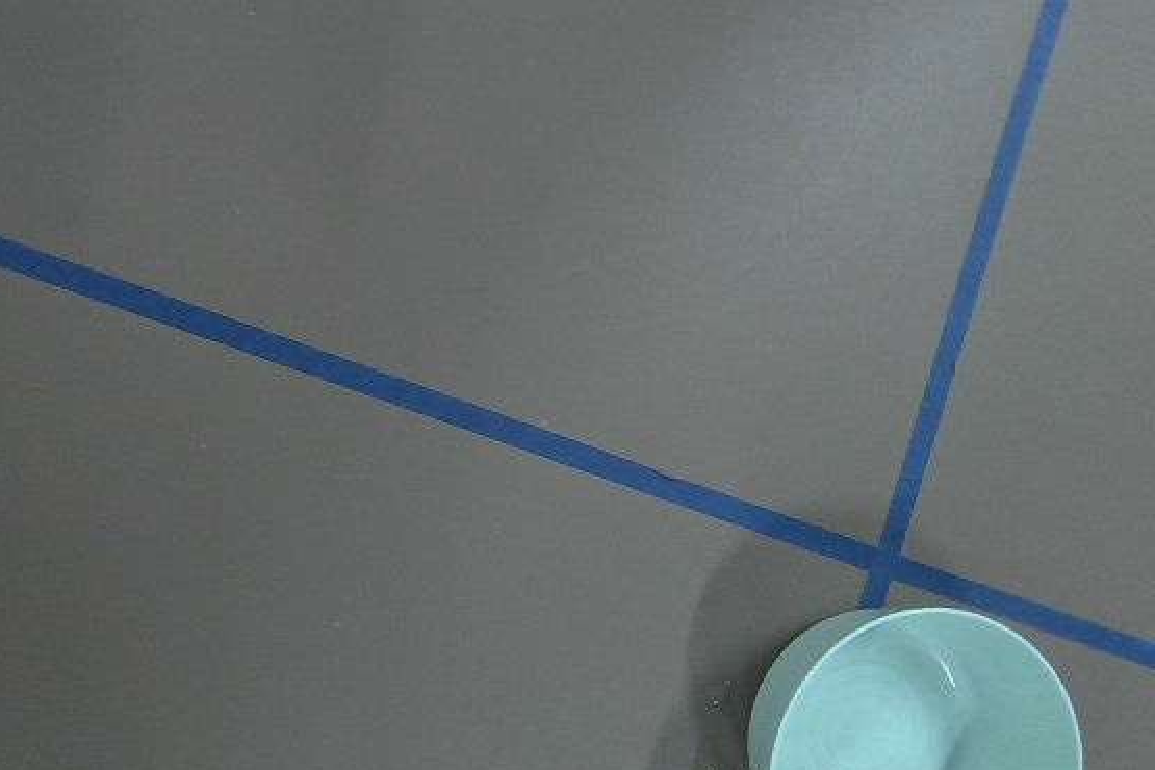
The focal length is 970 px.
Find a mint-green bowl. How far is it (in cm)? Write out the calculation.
Position in the image: (916, 737)
Edges: (750, 735), (1079, 735)
Size in pixels = 1079 - 750 = 329 px
True size: about 11.6 cm
Distance from the camera = focal length * true size / size in pixels = 970 * 11.6 / 329 = 34.2 cm
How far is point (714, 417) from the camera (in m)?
0.373
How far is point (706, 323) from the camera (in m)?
0.373
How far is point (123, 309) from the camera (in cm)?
34.6
